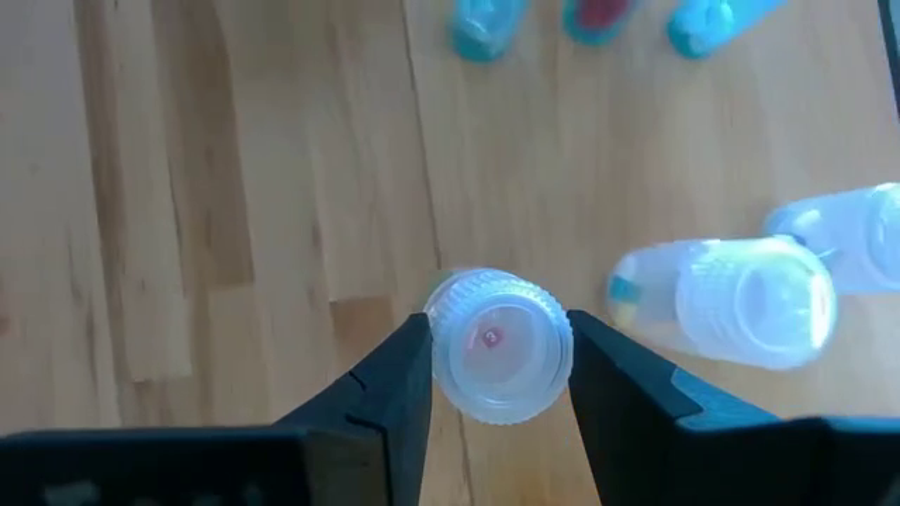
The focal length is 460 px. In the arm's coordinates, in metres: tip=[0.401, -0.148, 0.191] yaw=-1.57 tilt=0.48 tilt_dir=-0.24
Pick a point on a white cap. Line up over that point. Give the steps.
White cap: at (501, 329)
Where the gripper would land: (503, 331)
Error right in the image ≈ -0.002 m
Error up in the image ≈ 0.001 m
Image right, in the arm's axes = (cos(yaw), sin(yaw)) = (cos(-1.57), sin(-1.57)) = (0.001, -1.000)
Image up, in the arm's axes = (-sin(yaw), cos(yaw)) = (1.000, 0.001)
Move = error right × image right + error up × image up = -0.002 × (0.001, -1.000) + 0.001 × (1.000, 0.001) = (0.001, 0.002) m
Target = tip + move = (0.401, -0.148) + (0.001, 0.002) = (0.402, -0.146) m
Distance to move = √(0.001² + 0.002²) = 0.002 m
Lined up before the move (within 0.02 m)? 0.002 < 0.02, so yes
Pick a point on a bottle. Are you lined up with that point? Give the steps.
Bottle: at (729, 301)
Where the gripper would land: (503, 331)
Error right in the image ≈ 0.053 m
Error up in the image ≈ 0.008 m
Image right, in the arm's axes = (cos(yaw), sin(yaw)) = (cos(-1.57), sin(-1.57)) = (0.001, -1.000)
Image up, in the arm's axes = (-sin(yaw), cos(yaw)) = (1.000, 0.001)
Move = error right × image right + error up × image up = 0.053 × (0.001, -1.000) + 0.008 × (1.000, 0.001) = (0.008, -0.053) m
Target = tip + move = (0.401, -0.148) + (0.008, -0.053) = (0.409, -0.201) m
Distance to move = √(0.008² + (-0.053)²) = 0.054 m
Lined up (within 0.02 m)? 0.054 ≥ 0.02, so no
